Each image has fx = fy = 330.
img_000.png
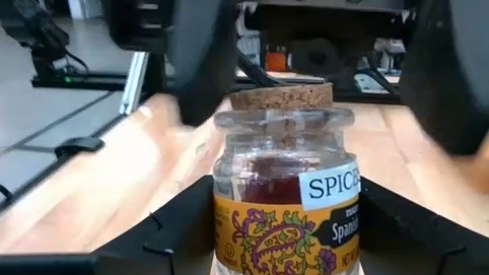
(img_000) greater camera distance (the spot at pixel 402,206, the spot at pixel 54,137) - The spot at pixel 54,137.
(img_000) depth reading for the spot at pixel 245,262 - 8 cm.
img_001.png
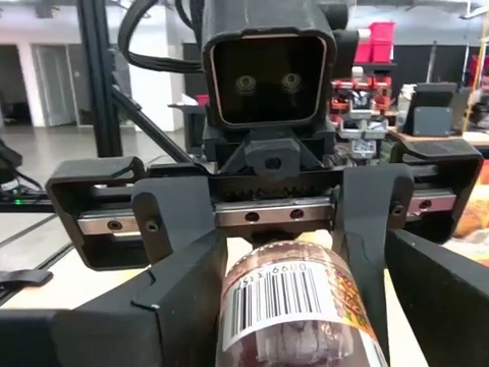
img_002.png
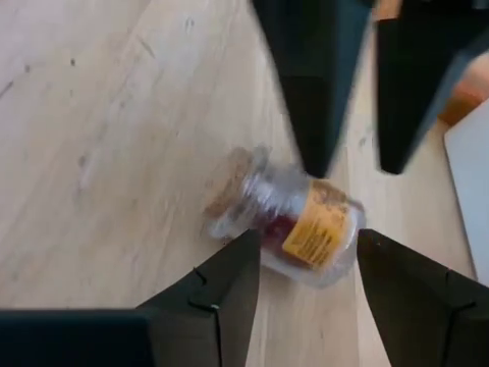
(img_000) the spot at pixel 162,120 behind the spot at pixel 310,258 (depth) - 46 cm.
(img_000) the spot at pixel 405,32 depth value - 13 cm.
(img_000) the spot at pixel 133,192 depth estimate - 36 cm.
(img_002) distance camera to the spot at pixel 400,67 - 14 cm.
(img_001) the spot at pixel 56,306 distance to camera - 39 cm.
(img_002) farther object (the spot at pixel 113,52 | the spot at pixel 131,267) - The spot at pixel 113,52.
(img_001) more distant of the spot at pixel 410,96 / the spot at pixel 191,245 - The spot at pixel 410,96.
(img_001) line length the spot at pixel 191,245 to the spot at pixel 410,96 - 225 cm.
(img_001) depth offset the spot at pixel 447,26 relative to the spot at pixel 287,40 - 370 cm.
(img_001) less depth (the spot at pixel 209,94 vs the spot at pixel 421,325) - The spot at pixel 421,325.
